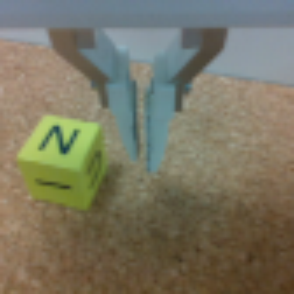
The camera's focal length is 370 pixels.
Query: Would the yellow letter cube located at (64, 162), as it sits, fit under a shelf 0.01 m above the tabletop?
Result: No.
